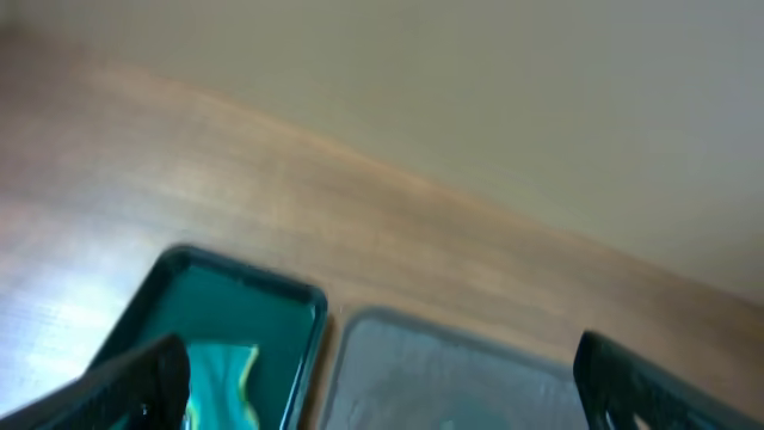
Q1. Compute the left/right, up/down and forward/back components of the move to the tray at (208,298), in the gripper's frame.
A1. Left 19.4 cm / down 19.9 cm / forward 27.4 cm

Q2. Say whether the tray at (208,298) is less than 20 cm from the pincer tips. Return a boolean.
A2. False

